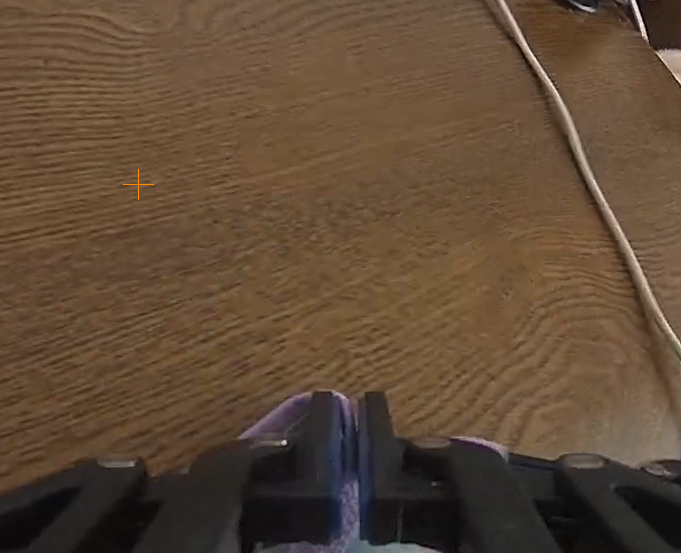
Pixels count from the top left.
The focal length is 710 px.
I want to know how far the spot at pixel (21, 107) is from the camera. 185 mm
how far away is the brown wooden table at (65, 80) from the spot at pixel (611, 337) 210 mm
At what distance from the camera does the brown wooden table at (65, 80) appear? 197 mm
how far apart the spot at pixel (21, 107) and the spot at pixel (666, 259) 268 mm
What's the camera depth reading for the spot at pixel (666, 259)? 296 mm
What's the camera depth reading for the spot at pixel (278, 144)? 223 mm
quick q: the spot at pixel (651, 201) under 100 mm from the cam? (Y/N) N
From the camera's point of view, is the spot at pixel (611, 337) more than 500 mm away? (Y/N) N
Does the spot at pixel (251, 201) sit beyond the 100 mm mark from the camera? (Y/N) Y
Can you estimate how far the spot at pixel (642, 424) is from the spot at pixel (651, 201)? 128 mm
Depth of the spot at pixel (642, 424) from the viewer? 235 mm
